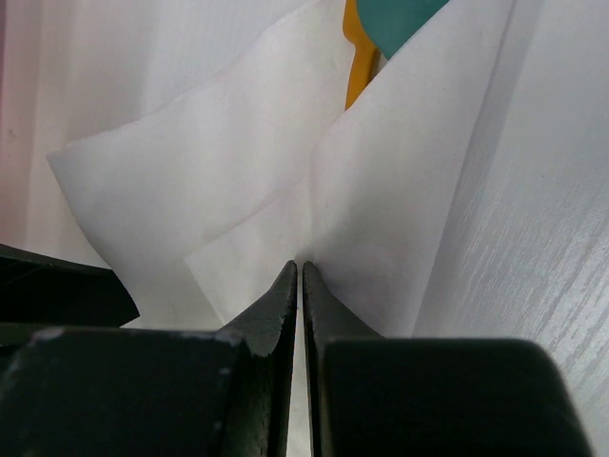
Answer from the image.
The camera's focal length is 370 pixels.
> The utensils seen at (357, 52) — depth (cm)?
Approximately 12.9 centimetres.
> Which is at less depth: the spot at (148, 194) or the spot at (267, 139)?
It looks like the spot at (267, 139) is nearer.
> So how far is the spot at (267, 139) from the utensils seen at (357, 52) (cm)?
Around 4.7 centimetres.
> Find the depth of the spot at (257, 103). In cm, please.
I'd say 15.2 centimetres.
> how far the spot at (464, 287) from the spot at (257, 103)
In cm, please.
Close to 10.6 centimetres.
> quick q: the spot at (253, 85) under 10 centimetres from the cam? Return a boolean.
False
> The spot at (454, 40): more than 20 centimetres from the lens or not? Return a boolean.
False
> Can you estimate how far the spot at (148, 194) is from the spot at (253, 85) (cm)?
I'd say 7.4 centimetres.
